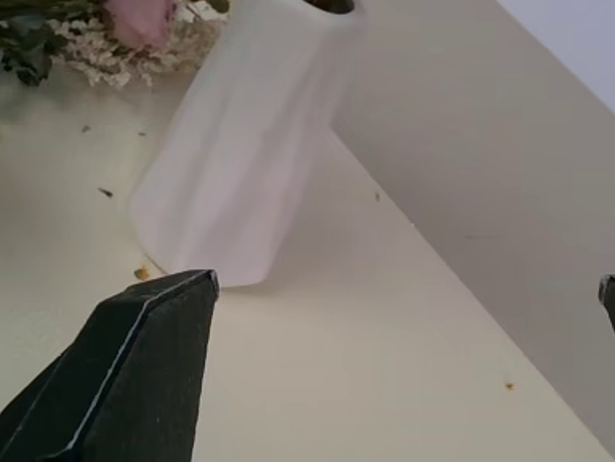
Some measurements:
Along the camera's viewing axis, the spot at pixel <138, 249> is 31.3cm out.
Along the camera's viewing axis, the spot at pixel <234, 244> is 28.4cm out.
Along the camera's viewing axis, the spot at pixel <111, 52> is 36.4cm out.
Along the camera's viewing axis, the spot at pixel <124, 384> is 6.8cm out.
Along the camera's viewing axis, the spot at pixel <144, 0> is 34.2cm out.
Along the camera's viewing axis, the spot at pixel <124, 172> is 34.1cm out.
